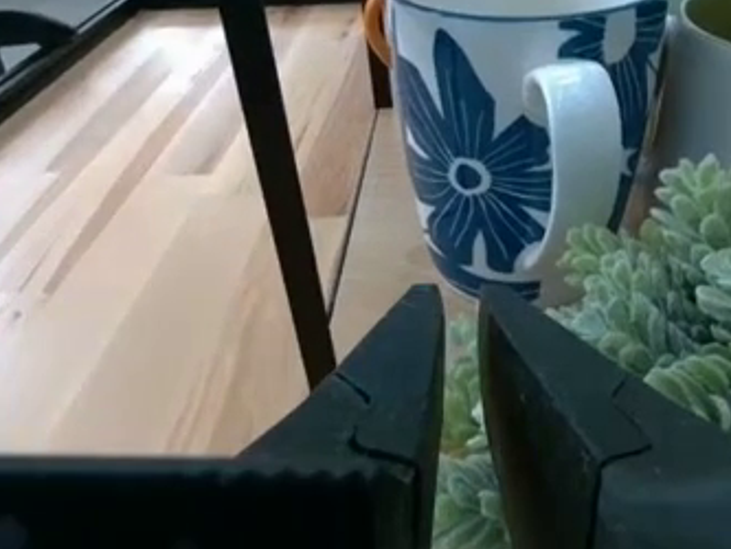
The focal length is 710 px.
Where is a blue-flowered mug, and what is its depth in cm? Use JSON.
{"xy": [521, 23], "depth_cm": 18.4}
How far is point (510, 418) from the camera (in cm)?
8.4
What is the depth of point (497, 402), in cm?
8.9
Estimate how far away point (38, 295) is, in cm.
34.4
